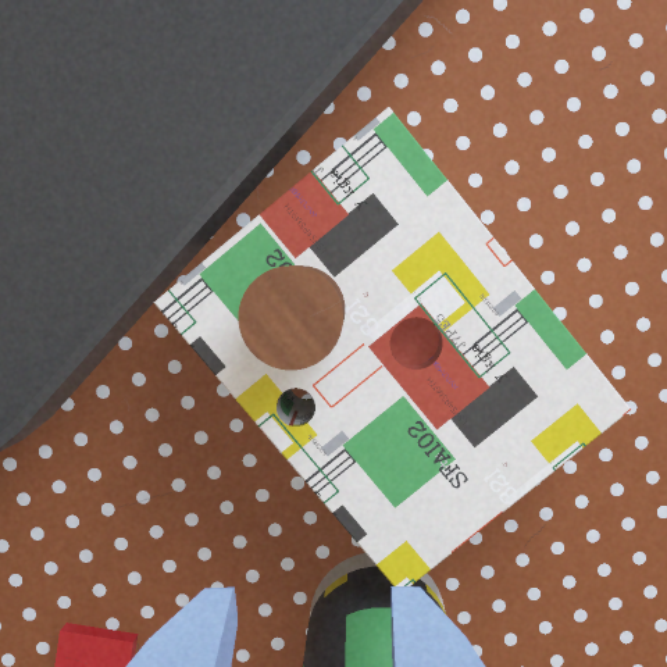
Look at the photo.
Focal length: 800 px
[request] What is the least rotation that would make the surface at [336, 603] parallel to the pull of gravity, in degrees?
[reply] 0
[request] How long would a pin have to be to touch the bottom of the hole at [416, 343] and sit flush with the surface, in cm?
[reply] 1.1
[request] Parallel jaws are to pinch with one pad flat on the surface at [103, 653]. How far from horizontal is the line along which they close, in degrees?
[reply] 90
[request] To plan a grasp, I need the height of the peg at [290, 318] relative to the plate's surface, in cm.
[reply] 4.2
